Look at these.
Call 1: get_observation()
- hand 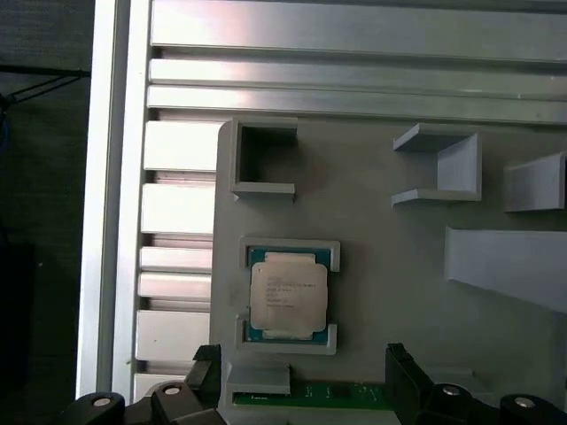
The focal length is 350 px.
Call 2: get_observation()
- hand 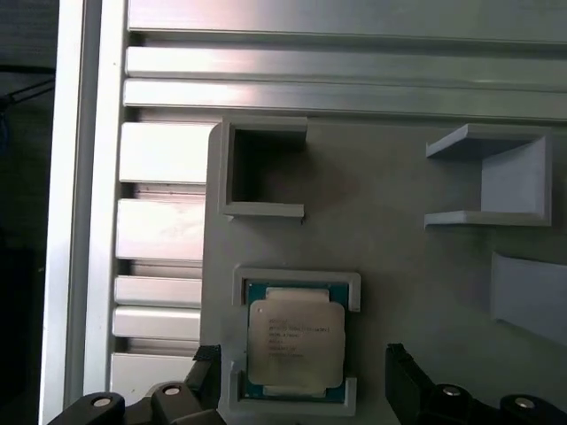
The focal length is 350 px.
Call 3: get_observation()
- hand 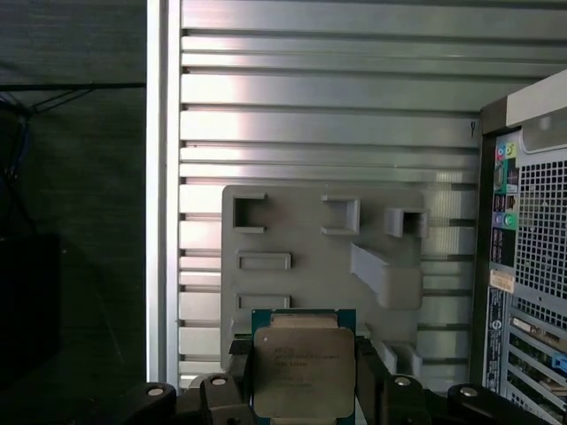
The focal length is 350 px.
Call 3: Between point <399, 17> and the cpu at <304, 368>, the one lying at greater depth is point <399, 17>.
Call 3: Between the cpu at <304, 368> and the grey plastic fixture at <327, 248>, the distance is 24.1 cm.
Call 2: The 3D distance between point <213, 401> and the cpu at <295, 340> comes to 4.4 cm.
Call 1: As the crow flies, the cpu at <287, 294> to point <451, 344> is 10.7 cm.
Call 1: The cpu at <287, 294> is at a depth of 19.7 cm.
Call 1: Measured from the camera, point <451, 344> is 21.2 cm away.
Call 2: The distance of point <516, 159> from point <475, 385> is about 10.9 cm.
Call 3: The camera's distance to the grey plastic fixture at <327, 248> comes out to 38.3 cm.
